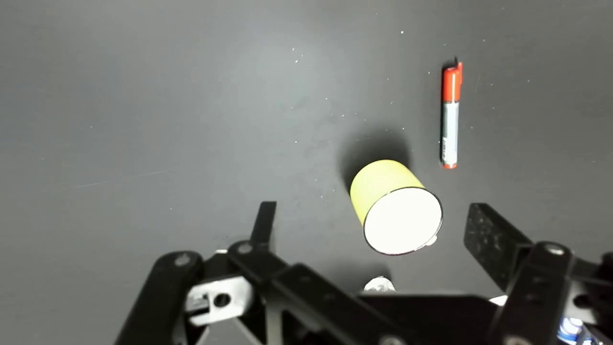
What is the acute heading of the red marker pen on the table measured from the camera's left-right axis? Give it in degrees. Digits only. 82
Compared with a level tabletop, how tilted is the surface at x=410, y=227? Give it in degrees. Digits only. 1
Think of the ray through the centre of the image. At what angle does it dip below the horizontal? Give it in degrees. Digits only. 61
